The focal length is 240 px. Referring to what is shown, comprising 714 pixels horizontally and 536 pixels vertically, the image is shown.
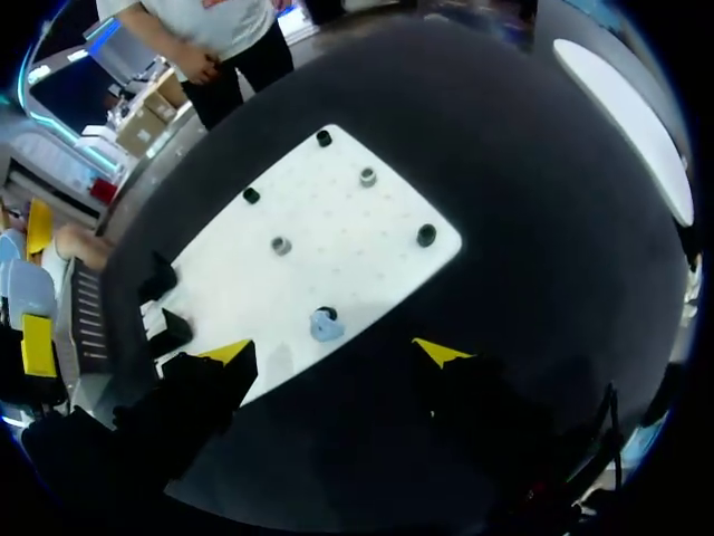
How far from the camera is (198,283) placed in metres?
0.185

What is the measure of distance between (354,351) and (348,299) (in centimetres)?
3.3

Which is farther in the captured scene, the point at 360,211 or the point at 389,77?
the point at 389,77

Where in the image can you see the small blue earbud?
(326, 326)

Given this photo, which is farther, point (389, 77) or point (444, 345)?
point (389, 77)

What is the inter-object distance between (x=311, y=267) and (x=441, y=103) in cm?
20.1

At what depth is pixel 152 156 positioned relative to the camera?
1.638 meters

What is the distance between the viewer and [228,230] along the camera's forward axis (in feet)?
0.627

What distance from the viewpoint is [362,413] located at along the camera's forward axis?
129 mm

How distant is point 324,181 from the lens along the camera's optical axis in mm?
178

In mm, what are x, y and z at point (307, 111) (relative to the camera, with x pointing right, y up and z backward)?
(-40, 166, -222)

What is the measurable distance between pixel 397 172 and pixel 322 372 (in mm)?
154

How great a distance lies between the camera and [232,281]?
0.175 metres

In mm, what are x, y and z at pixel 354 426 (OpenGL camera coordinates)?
(7, -108, -128)

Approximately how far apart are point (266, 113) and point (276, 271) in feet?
0.699

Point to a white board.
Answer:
(368, 239)

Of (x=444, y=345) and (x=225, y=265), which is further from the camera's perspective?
(x=225, y=265)

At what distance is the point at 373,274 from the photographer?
0.149 m

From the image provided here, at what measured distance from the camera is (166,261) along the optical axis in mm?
181
